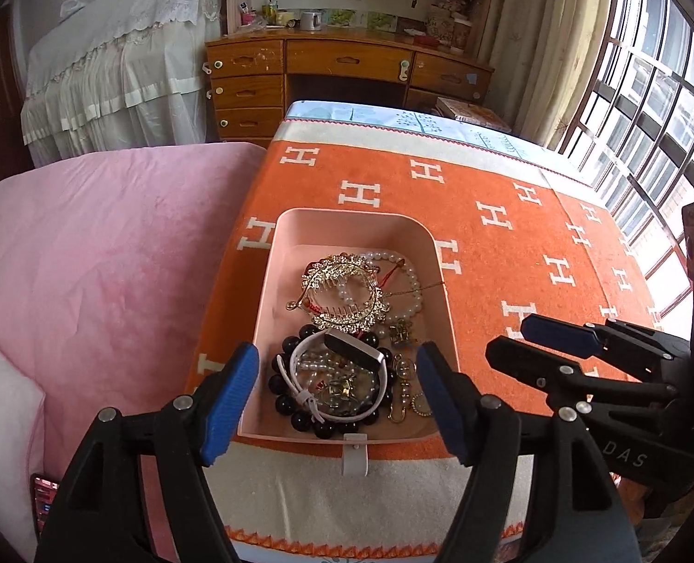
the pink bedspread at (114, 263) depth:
38.0 cm
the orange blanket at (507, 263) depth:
28.0 cm
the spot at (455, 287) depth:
25.7 cm
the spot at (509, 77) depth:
76.4 cm
